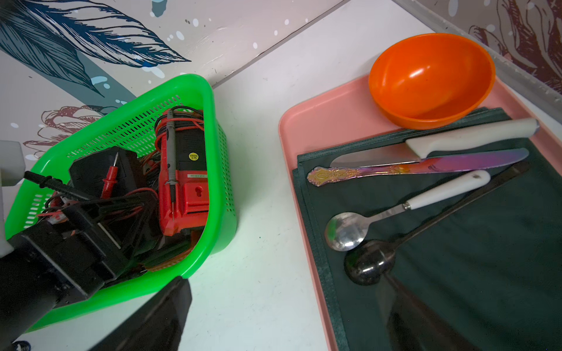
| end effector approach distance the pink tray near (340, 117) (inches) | 9.2 |
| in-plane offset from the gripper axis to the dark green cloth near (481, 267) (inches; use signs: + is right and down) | +7.1, +2.5 |
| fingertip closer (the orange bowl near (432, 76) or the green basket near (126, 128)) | orange bowl |
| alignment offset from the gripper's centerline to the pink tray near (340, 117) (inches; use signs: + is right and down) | +3.3, -1.1 |
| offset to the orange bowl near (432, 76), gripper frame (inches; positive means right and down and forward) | +6.9, -3.2, +7.7 |
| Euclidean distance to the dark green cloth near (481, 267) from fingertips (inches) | 8.0 |
